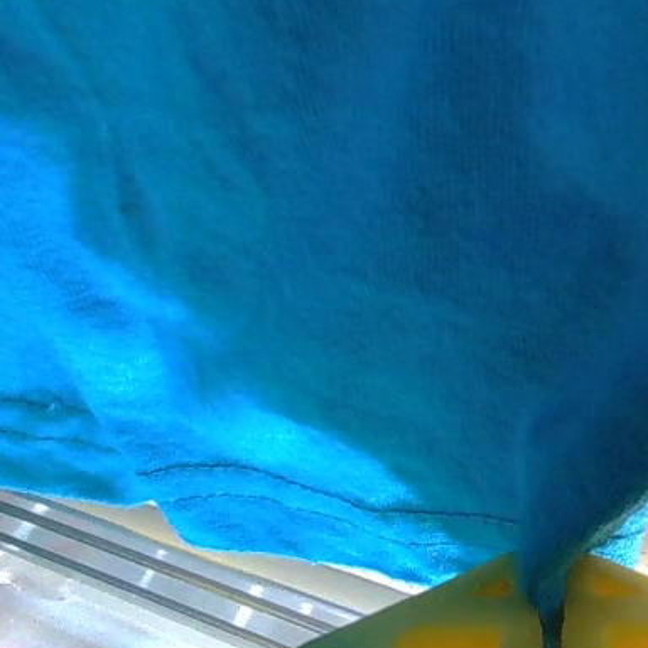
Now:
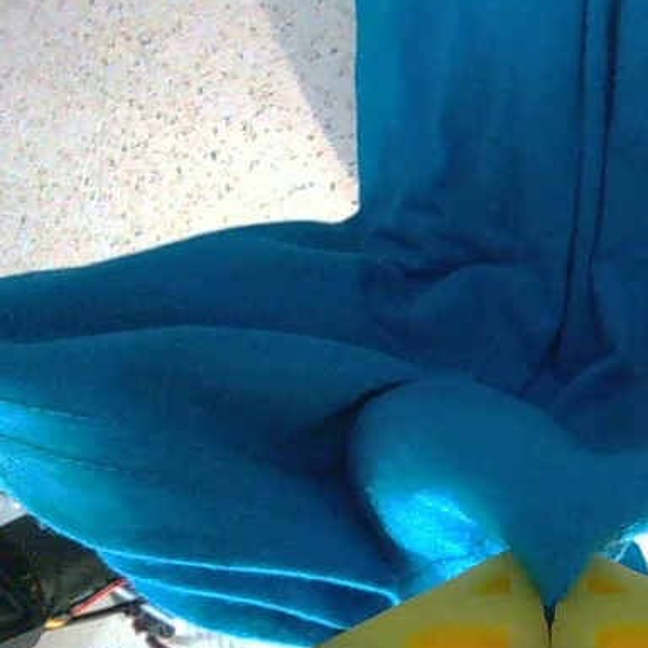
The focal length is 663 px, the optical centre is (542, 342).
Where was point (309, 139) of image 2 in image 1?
out of view
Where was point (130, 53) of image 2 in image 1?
out of view
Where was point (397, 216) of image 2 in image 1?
out of view
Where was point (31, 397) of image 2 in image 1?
out of view
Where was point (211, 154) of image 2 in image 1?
out of view
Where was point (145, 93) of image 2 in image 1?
out of view
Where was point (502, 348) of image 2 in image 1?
out of view
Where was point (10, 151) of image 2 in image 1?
out of view
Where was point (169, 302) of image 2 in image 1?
out of view
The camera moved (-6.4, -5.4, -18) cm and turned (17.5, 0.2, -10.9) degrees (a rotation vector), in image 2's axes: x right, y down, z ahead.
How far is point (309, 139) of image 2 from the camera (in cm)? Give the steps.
Same point in image 1: out of view, so can't triangulate
Depth by eye: about 27.9 cm
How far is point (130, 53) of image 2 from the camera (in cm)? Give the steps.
Same point in image 1: out of view, so can't triangulate
Depth by eye: about 31.2 cm
